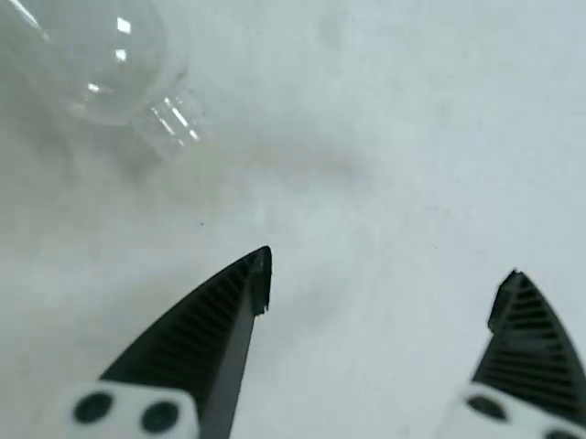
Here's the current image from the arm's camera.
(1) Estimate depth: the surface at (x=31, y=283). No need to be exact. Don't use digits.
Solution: Fourteen centimetres.
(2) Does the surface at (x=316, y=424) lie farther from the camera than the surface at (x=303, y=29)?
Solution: Yes.
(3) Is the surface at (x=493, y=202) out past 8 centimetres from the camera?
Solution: Yes.
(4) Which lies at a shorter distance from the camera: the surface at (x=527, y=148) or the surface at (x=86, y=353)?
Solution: The surface at (x=86, y=353).
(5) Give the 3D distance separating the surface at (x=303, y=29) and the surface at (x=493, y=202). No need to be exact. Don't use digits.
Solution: Eleven centimetres.
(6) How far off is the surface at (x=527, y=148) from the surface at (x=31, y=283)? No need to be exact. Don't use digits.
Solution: Nineteen centimetres.
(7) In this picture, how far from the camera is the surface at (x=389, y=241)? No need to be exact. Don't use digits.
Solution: Seventeen centimetres.
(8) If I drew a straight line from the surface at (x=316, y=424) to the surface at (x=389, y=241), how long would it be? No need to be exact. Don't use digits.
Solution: Eight centimetres.
